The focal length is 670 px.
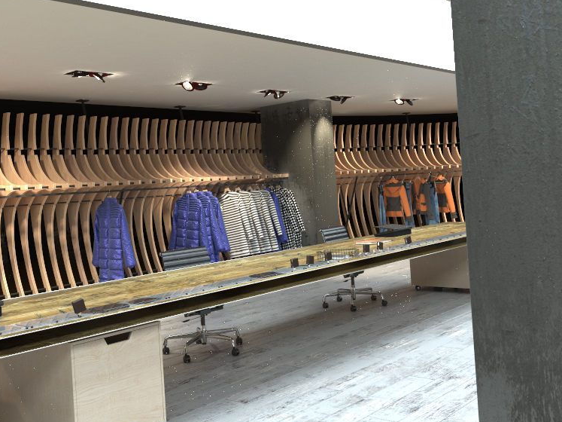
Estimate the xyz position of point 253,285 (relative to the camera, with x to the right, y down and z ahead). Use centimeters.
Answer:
(-19, 52, 469)

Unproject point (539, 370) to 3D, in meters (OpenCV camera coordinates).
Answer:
(0.37, 0.23, 0.96)

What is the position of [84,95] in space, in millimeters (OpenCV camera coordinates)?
(-2725, -1603, 9199)

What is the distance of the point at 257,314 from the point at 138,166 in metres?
3.86

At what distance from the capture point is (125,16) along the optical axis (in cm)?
524

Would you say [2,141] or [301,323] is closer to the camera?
[301,323]

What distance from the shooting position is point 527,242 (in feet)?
3.15

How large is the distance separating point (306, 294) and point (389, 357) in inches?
126

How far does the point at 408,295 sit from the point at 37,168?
5020 millimetres

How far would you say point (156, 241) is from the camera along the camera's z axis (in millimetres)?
18818

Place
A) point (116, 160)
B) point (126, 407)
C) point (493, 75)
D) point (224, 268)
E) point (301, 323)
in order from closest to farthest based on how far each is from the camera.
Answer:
point (493, 75)
point (126, 407)
point (224, 268)
point (301, 323)
point (116, 160)

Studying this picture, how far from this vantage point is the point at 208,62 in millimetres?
7358

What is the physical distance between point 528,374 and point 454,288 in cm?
724

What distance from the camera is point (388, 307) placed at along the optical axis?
7081 mm

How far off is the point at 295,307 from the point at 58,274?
3460 mm

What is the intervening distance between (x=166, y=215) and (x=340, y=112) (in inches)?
190

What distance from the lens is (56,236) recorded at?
1653 centimetres

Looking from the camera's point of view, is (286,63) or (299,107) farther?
(299,107)

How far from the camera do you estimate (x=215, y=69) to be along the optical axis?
7.86m

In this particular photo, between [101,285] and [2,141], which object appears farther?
[2,141]

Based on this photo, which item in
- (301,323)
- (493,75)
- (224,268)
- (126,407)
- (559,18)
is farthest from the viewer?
(301,323)

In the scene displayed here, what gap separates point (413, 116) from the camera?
665 inches

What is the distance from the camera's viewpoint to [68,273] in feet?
29.9
